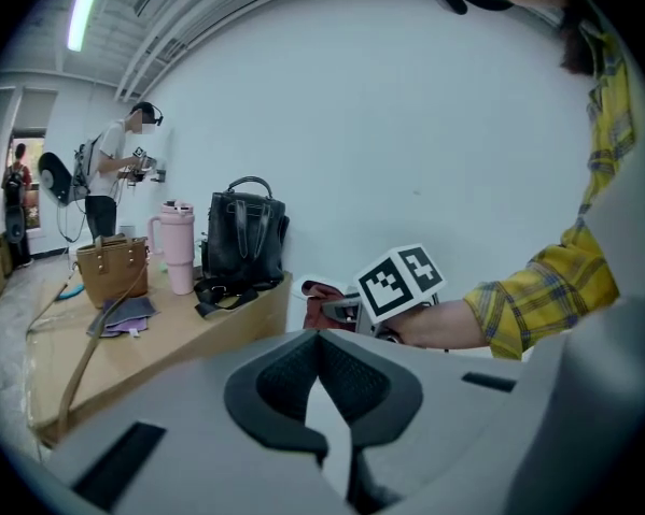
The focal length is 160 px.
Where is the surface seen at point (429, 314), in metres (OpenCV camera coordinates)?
(0.130, 0.070, 0.174)

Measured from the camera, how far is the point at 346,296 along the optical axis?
311 millimetres

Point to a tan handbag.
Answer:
(111, 269)

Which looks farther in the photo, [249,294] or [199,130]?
[199,130]

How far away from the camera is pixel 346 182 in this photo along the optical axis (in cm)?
53.2

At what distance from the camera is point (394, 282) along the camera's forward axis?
166 mm

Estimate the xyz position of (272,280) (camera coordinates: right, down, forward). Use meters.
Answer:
(-0.167, 0.077, 0.532)

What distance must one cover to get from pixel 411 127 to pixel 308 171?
40.4cm

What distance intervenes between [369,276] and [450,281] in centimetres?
48.2

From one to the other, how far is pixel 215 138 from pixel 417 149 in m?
1.011

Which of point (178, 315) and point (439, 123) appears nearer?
point (178, 315)

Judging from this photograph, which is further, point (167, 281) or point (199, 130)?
point (199, 130)

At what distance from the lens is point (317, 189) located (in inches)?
22.45

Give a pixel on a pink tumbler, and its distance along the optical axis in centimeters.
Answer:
[174,246], 33.9 centimeters

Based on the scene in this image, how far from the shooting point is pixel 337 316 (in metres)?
0.256

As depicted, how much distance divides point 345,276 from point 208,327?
45.4 cm

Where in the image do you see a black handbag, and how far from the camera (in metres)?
[243,238], 0.416 metres

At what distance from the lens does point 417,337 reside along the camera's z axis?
0.180 m

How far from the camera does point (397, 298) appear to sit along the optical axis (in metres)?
0.161

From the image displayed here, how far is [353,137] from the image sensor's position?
0.491 metres
